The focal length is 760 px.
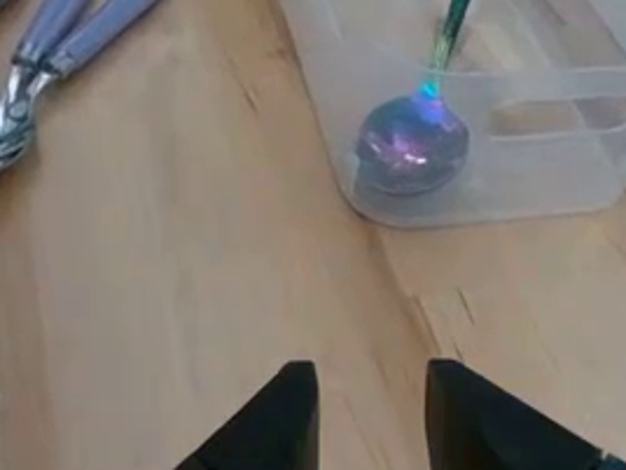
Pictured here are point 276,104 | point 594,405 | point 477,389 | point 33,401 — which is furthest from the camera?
point 276,104

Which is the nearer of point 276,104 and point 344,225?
point 344,225

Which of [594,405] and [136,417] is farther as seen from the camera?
[594,405]

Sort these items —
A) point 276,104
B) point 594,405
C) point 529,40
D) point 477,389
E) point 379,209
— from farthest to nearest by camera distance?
point 529,40 → point 276,104 → point 379,209 → point 594,405 → point 477,389

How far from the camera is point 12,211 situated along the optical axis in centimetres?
27.4

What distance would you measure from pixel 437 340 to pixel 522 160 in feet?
0.238

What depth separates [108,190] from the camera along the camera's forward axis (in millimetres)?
286

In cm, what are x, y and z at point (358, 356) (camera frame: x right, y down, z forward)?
(1.5, 4.1, 25.6)

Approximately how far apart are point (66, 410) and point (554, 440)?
18.4 centimetres

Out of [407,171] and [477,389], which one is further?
[407,171]

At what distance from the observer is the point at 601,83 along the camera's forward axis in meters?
0.248

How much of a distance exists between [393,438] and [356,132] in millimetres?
108

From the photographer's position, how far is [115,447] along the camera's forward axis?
0.737ft

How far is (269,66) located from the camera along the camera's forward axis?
0.344m

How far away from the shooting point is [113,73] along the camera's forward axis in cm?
32.7

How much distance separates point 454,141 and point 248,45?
5.12 inches

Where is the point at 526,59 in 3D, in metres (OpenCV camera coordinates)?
(0.104, -0.085, 0.370)

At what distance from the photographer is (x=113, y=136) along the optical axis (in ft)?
0.996

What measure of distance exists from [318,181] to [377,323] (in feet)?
0.225

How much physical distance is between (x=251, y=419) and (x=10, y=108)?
245 mm

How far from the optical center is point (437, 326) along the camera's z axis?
0.878ft

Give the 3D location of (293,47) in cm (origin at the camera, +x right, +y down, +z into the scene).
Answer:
(-0.9, -8.7, 35.5)

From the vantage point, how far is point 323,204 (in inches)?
11.67
